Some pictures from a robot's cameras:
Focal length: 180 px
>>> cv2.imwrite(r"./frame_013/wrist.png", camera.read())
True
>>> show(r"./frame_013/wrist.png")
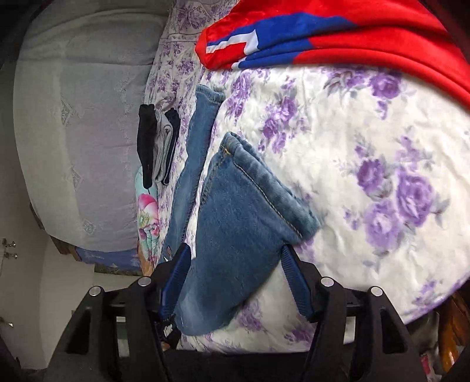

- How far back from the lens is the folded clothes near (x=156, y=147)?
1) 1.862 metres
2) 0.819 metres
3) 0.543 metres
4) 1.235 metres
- 3)
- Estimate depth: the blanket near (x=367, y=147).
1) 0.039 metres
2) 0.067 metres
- 2)
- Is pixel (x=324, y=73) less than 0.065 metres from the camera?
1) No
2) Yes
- 1)
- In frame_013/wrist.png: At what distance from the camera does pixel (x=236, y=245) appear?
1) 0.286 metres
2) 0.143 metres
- 2)
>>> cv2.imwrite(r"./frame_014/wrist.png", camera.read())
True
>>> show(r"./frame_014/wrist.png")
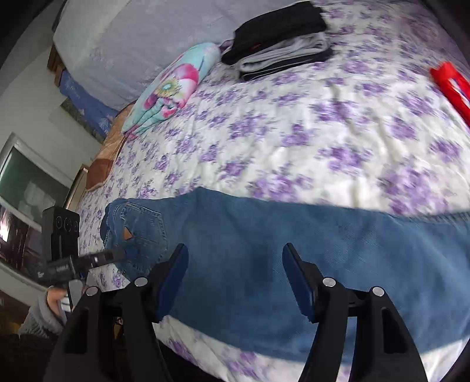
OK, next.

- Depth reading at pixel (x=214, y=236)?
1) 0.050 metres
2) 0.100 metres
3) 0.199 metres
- 3)
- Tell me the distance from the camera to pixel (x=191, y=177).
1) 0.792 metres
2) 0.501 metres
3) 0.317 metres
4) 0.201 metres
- 3)
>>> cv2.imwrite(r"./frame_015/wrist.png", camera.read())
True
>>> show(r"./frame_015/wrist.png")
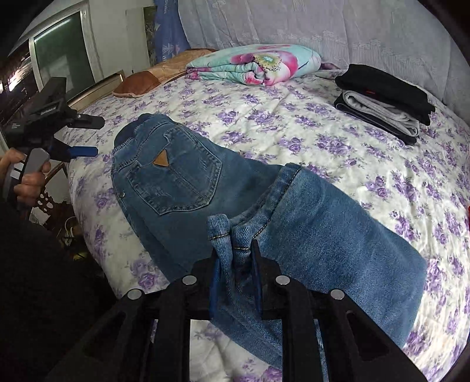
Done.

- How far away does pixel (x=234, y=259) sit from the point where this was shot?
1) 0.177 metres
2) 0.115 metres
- 2)
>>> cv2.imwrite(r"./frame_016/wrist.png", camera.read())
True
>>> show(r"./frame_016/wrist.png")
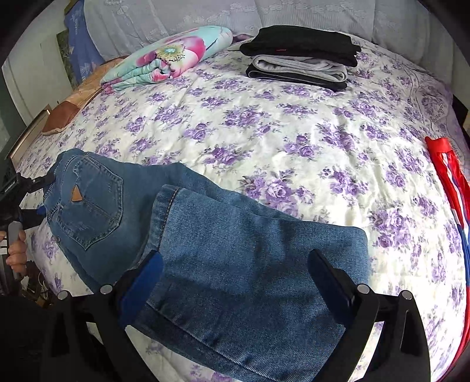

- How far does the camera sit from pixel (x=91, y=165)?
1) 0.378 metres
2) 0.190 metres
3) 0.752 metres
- 2)
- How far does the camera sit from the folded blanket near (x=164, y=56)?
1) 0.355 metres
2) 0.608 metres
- 1)
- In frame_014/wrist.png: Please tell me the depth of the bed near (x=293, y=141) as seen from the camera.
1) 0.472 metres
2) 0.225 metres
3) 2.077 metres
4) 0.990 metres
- 2)
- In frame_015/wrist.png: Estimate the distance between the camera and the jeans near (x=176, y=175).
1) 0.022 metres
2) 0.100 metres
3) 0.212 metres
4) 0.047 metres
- 3)
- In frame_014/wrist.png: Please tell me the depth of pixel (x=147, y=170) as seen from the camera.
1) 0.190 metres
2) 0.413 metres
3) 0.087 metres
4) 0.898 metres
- 2)
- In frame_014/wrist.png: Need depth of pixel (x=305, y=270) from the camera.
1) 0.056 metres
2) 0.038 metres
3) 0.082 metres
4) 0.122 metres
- 3)
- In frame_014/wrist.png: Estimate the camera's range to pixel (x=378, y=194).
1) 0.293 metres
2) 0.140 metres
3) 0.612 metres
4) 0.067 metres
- 2)
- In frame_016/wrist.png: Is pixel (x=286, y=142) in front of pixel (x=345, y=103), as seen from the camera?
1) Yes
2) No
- 1)
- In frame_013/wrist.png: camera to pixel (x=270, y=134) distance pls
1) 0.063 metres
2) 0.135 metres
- 2)
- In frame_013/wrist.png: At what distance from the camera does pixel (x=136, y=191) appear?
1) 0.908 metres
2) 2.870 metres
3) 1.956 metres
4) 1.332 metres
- 1)
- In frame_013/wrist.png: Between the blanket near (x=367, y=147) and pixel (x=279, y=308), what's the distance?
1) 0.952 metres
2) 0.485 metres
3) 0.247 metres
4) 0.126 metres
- 4)
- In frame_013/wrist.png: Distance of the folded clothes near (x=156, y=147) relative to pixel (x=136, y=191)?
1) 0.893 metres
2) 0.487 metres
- 2)
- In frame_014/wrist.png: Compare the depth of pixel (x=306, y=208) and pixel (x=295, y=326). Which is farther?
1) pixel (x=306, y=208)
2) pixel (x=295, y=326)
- 1)
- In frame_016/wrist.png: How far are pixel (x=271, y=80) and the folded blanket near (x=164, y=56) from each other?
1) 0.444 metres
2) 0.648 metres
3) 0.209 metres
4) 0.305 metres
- 4)
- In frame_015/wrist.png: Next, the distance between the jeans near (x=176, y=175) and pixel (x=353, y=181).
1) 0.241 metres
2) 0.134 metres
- 1)
